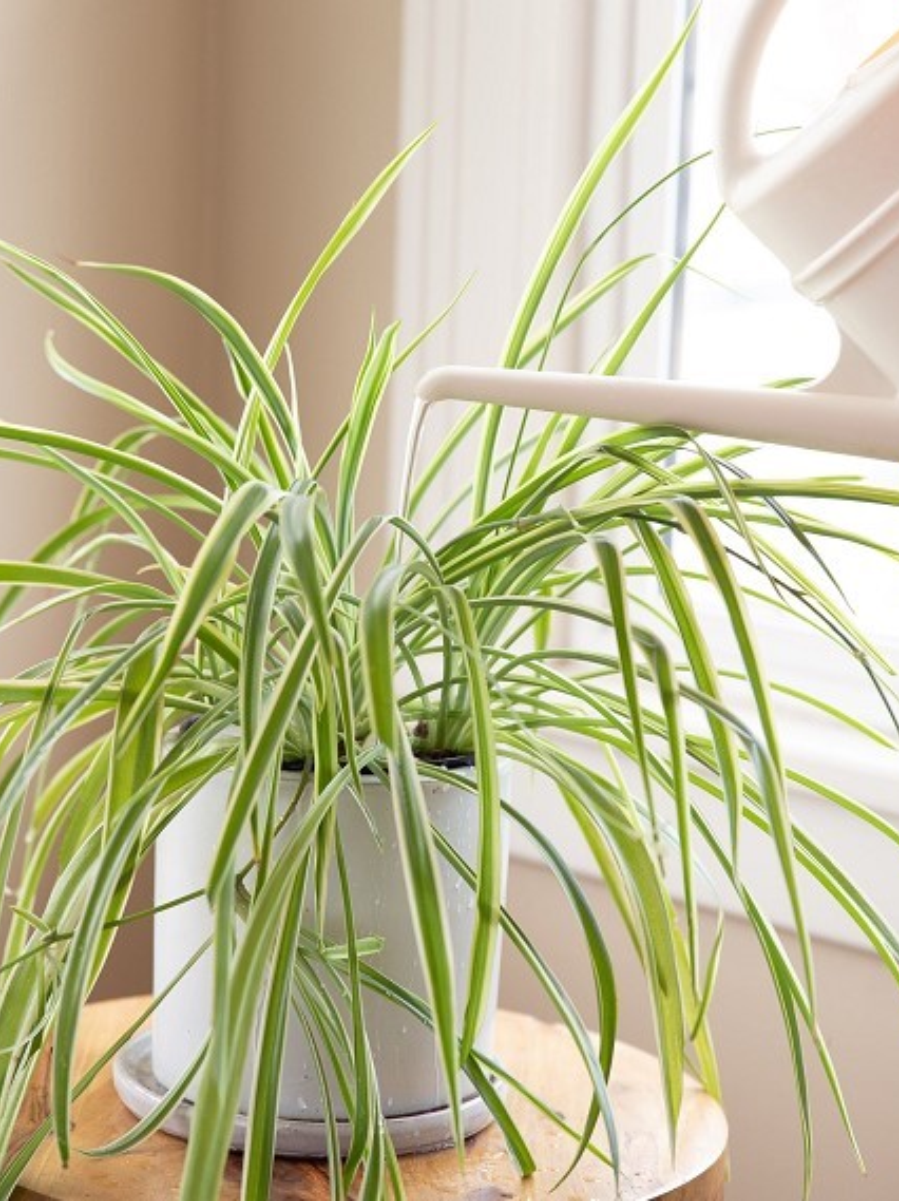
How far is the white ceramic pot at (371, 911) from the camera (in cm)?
88.9
